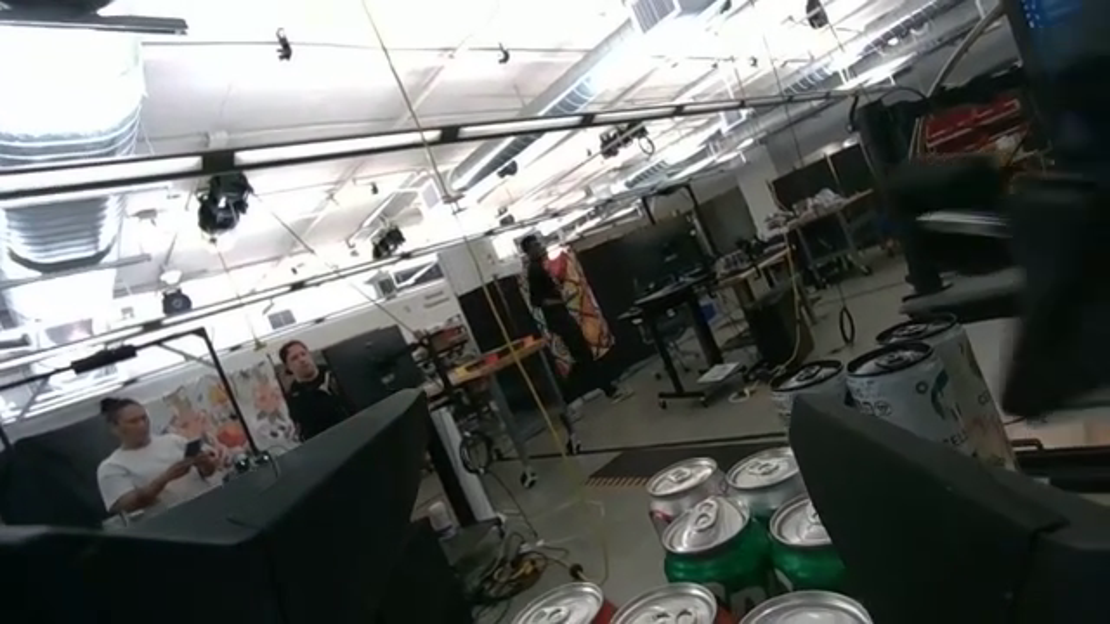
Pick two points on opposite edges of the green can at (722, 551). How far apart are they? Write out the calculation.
Real span ~ 6.3 cm
Edges: (672, 524), (768, 576)
Span in pixels = sqrt((768 - 672)**2 + (576 - 524)**2) = 109 px
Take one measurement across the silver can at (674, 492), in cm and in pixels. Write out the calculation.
Real span ~ 5.8 cm
Edges: (650, 510), (715, 465)
Span in pixels = sqrt((715 - 650)**2 + (510 - 465)**2) = 79 px
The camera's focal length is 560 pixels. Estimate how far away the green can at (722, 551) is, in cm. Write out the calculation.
Depth = focal length * real span / span in pixels = 560 * 6.3 / 109 = 32.4 cm
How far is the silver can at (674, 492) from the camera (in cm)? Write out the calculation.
Depth = focal length * real span / span in pixels = 560 * 5.8 / 79 = 41.1 cm
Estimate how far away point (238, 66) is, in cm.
295.2
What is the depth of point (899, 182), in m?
0.260
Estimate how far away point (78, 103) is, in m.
2.126
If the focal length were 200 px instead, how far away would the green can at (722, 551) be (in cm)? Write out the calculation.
Depth = focal length * real span / span in pixels = 200 * 6.3 / 109 = 11.6 cm
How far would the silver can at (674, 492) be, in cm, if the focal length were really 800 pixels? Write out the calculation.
Depth = focal length * real span / span in pixels = 800 * 5.8 / 79 = 58.7 cm
